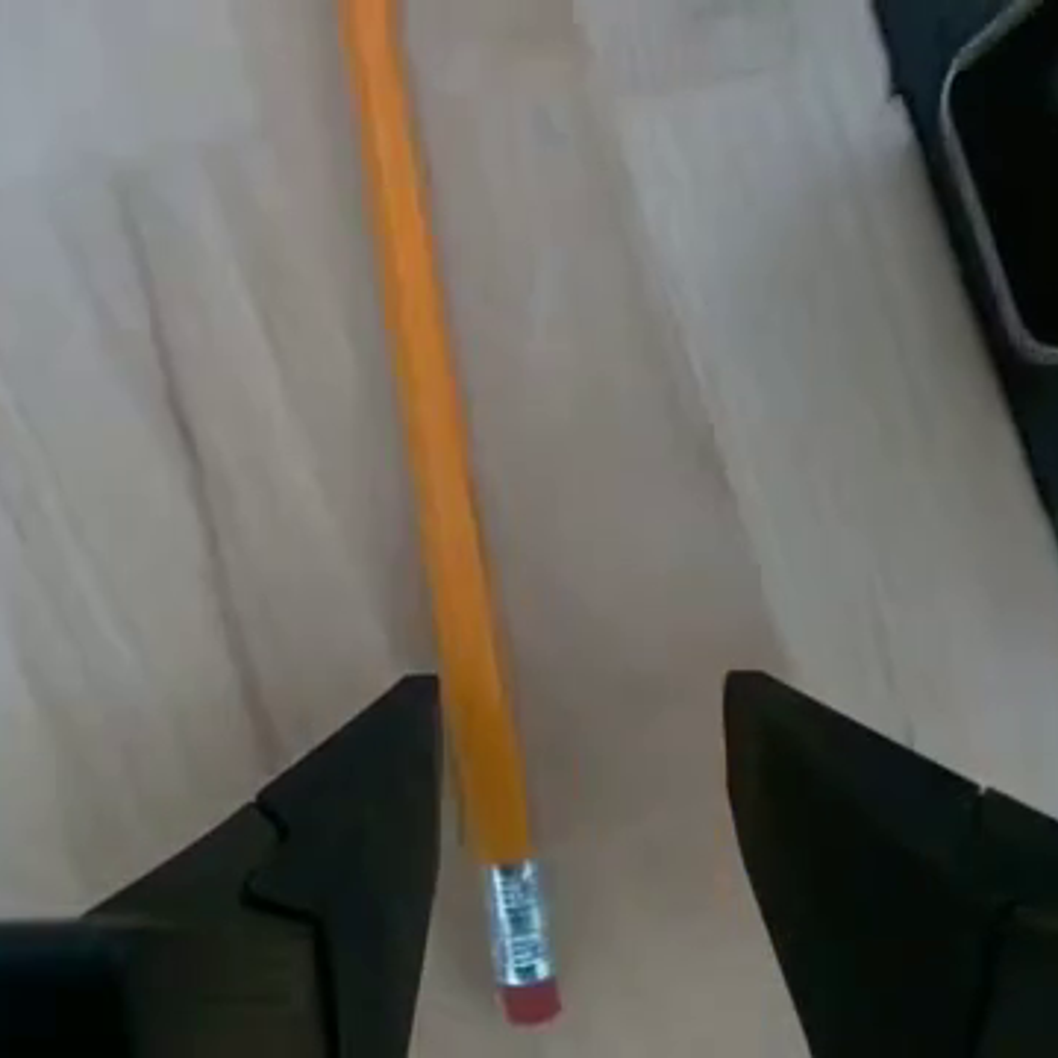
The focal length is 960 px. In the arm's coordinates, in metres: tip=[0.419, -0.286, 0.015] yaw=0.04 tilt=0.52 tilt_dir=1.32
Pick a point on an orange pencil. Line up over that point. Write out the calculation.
Orange pencil: pixel (433, 504)
Spot straight below the gripper: (551, 703)
Error right in the image ≈ -0.015 m
Error up in the image ≈ 0.025 m
Image right, in the arm's axes = (cos(yaw), sin(yaw)) = (cos(0.04), sin(0.04)) = (0.999, 0.040)
Image up, in the arm's axes = (-sin(yaw), cos(yaw)) = (-0.040, 0.999)
Move = error right × image right + error up × image up = -0.015 × (0.999, 0.040) + 0.025 × (-0.040, 0.999) = (-0.016, 0.024) m
New position = tip + move = (0.419, -0.286) + (-0.016, 0.024) = (0.403, -0.262) m
Length of the move = √((-0.016)² + 0.024²) = 0.029 m
Already lined up (within 0.02 m)? 0.029 ≥ 0.02, so no
